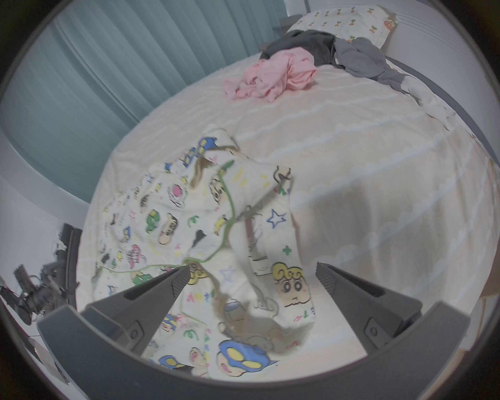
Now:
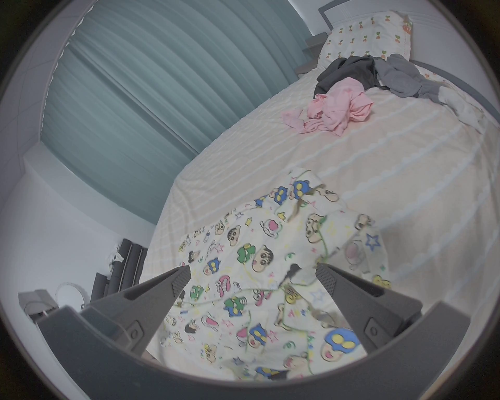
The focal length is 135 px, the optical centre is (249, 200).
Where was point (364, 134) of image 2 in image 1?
[298, 100]
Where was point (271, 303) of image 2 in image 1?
hidden
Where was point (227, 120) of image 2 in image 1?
[175, 88]
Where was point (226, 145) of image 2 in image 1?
[164, 113]
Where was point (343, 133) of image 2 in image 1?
[275, 100]
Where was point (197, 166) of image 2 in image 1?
[132, 136]
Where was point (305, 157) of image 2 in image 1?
[226, 122]
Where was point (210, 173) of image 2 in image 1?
[140, 143]
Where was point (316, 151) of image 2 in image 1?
[239, 116]
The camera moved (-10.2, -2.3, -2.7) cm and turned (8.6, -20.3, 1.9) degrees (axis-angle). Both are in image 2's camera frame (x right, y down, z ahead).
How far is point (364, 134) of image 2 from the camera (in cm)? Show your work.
Match in image 1: (298, 100)
Lens distortion: too large to triangulate
Depth ≈ 24.7 cm
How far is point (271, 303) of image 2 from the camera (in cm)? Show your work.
Match in image 1: hidden, so can't triangulate
Depth ≈ 20.2 cm
